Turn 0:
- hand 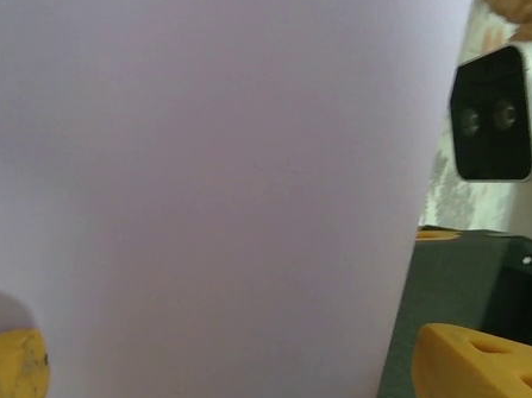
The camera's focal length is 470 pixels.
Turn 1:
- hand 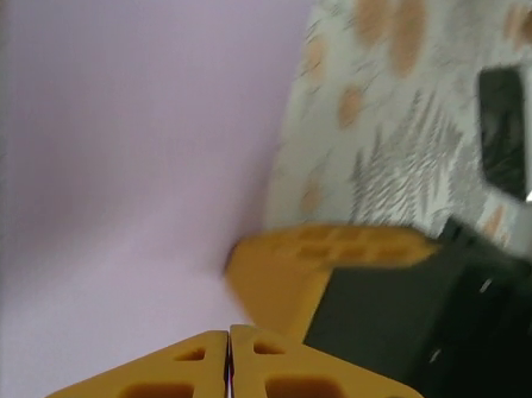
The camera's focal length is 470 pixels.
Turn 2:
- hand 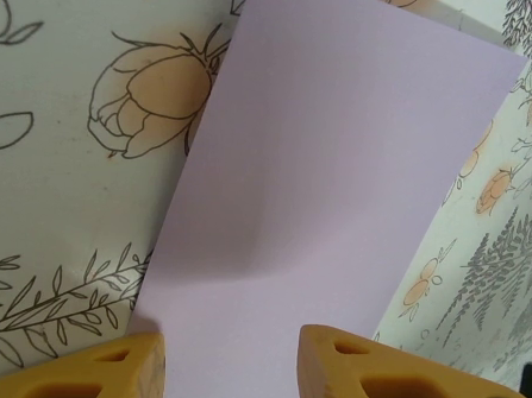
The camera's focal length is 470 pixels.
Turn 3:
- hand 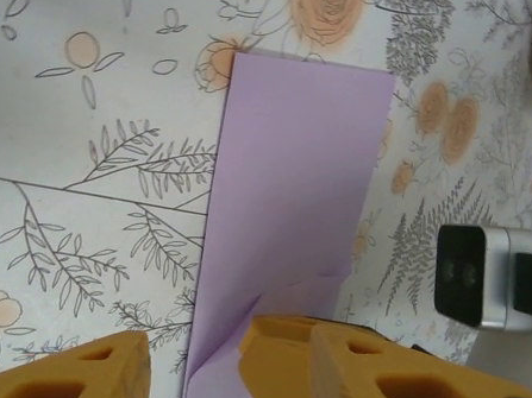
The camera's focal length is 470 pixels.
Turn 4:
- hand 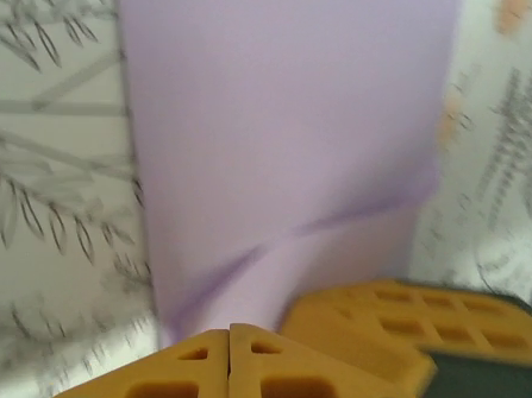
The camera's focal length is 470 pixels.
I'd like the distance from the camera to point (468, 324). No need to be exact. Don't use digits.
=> thirteen centimetres
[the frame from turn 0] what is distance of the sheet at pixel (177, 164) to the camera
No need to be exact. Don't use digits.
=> eight centimetres
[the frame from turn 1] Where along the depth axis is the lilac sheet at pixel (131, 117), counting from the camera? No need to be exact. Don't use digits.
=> eleven centimetres
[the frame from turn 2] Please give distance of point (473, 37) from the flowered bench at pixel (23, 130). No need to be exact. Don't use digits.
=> ten centimetres
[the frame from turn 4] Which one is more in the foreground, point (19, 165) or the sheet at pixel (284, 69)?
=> point (19, 165)
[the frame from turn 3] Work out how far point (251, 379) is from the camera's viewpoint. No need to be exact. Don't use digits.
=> seventeen centimetres
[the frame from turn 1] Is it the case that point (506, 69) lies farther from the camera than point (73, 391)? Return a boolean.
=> true
